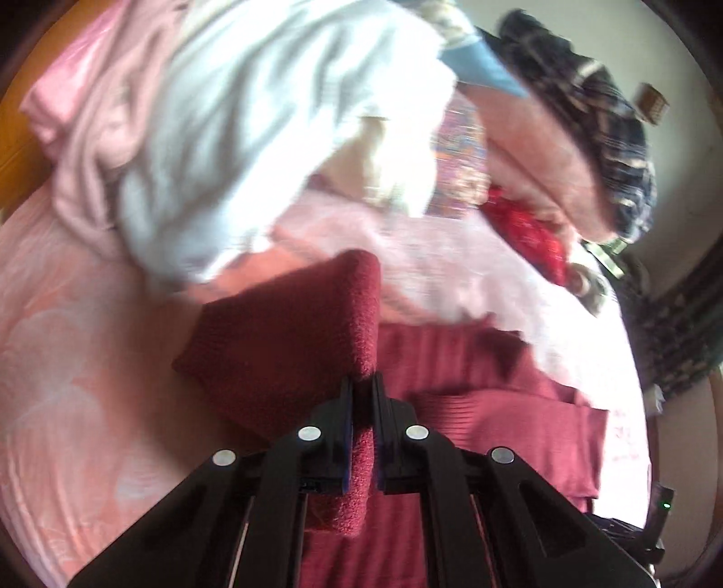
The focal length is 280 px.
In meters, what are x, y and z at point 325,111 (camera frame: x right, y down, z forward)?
(-0.030, -0.165, 0.191)

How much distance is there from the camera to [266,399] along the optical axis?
13.6 cm

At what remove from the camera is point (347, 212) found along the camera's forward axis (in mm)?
394

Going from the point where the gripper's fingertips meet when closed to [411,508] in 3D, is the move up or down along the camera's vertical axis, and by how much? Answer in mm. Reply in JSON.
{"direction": "down", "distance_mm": 146}

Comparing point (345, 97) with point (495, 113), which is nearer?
point (345, 97)

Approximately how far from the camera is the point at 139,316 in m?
0.218

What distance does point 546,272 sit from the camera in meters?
0.527

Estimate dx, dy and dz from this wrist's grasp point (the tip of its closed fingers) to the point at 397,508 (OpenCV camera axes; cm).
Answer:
(3.3, 14.2, 6.5)

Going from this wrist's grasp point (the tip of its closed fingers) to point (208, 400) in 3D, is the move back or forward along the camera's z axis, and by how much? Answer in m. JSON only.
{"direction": "forward", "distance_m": 0.078}

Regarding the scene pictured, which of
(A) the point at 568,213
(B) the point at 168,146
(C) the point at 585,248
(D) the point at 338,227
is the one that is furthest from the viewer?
(C) the point at 585,248

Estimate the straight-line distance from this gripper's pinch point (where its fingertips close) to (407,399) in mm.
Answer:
145

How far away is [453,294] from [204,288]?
0.321 m

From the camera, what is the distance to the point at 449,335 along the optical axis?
0.319 meters

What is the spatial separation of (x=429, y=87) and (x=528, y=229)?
0.437m

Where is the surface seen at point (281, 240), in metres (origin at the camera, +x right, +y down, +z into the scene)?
(-0.098, -0.082, 0.328)

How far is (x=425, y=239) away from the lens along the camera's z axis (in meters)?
0.430

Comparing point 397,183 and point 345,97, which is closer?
point 345,97

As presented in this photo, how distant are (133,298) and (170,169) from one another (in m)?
0.141

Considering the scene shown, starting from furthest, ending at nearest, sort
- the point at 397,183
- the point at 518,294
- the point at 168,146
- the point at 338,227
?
the point at 518,294, the point at 338,227, the point at 397,183, the point at 168,146

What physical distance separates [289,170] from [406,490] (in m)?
0.231

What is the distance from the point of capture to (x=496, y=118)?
47.0 cm

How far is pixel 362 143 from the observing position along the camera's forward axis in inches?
9.43

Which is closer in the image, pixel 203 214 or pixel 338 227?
pixel 203 214

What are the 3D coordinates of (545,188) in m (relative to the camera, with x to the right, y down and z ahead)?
(0.464, -0.299, 0.538)

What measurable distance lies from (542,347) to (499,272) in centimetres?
15.7

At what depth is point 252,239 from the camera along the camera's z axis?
270 mm

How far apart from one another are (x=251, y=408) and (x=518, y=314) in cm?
43.7
